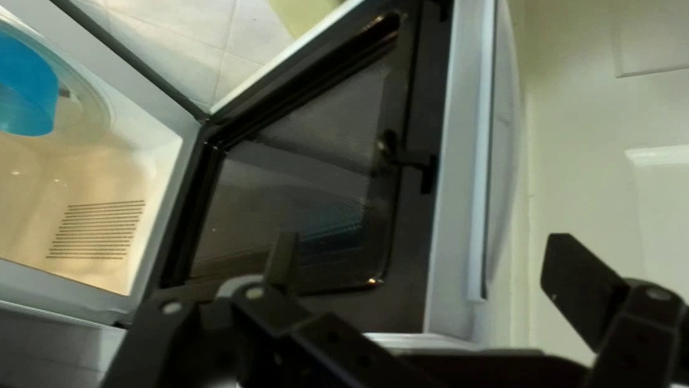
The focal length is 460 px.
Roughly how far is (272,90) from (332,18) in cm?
8.7

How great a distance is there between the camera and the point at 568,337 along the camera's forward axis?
0.446 m

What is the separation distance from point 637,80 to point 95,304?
60.7 centimetres

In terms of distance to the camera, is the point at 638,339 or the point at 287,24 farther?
the point at 287,24

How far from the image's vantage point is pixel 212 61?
47.3 cm

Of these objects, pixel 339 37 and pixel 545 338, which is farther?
pixel 545 338

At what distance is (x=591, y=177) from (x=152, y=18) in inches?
19.18

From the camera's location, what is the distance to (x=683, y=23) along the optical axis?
1.665 feet

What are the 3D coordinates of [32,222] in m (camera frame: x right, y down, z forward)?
(-0.400, 0.037, 0.574)

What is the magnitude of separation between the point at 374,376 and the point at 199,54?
0.451 m

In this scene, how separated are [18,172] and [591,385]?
2.188ft

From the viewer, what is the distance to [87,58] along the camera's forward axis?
1.311ft

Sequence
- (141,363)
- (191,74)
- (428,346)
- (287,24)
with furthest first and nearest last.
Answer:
(191,74)
(287,24)
(428,346)
(141,363)

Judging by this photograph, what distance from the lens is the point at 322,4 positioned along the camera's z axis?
0.375 meters

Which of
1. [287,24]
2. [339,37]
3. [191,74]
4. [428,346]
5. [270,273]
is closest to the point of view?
[270,273]

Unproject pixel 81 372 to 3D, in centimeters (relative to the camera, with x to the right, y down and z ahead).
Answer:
(-29.2, 19.8, 49.7)

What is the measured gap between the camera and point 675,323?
0.343ft

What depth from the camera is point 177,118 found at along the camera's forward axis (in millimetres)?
482

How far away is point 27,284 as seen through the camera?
0.347 meters

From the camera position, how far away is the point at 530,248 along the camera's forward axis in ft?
1.675

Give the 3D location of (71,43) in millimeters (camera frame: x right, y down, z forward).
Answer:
(-236, -130, 390)

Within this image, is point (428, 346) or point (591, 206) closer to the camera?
point (428, 346)

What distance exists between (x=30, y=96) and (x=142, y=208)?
173 mm
